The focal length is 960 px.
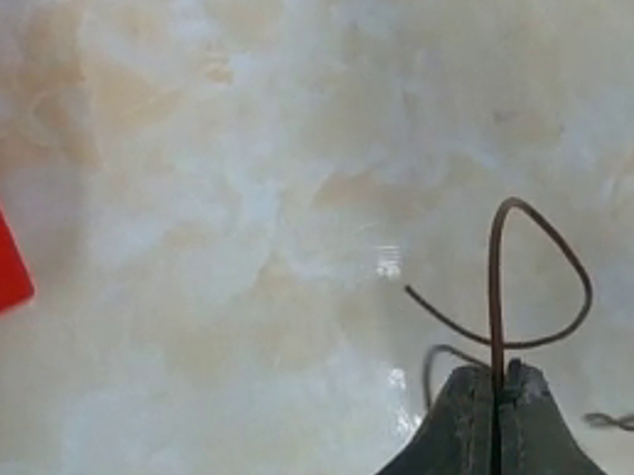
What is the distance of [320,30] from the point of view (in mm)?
297

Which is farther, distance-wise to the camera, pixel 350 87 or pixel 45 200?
pixel 350 87

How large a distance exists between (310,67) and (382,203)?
0.046m

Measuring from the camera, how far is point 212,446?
27.4 cm

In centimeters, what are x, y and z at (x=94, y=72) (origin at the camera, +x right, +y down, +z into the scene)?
(-5.9, -4.4, 27.6)

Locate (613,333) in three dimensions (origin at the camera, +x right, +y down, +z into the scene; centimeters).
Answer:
(10.1, 3.3, 31.6)

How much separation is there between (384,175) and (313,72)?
0.037 meters

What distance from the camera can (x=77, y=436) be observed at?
0.867 feet

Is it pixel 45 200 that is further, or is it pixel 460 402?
pixel 45 200

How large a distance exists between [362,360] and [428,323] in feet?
0.080

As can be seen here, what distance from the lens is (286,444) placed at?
0.279 metres

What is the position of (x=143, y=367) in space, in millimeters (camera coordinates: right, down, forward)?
(-46, 35, 271)

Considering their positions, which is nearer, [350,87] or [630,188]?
[350,87]

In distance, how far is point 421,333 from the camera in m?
0.295

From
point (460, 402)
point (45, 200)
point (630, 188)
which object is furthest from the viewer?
point (630, 188)

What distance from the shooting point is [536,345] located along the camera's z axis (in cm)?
30.6

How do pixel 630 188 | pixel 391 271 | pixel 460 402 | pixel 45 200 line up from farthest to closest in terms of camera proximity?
pixel 630 188, pixel 391 271, pixel 45 200, pixel 460 402

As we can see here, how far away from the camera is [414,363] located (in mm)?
294

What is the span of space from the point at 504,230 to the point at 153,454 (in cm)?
12.7

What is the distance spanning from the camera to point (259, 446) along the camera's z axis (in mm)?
277

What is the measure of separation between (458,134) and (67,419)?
5.60 inches

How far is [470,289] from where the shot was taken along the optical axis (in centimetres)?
30.1

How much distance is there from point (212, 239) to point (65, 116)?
50 mm
